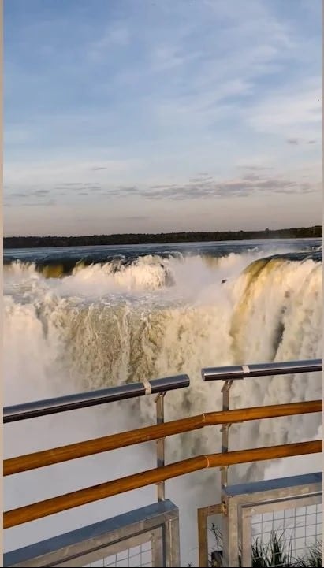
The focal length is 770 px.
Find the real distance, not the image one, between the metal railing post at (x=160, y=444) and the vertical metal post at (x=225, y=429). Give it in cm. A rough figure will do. Around 31 centimeters
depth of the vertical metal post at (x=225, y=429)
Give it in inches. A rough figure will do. Around 128 inches
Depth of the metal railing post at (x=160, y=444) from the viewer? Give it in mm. Around 3116 millimeters
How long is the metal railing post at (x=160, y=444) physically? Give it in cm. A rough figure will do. Around 44 centimeters
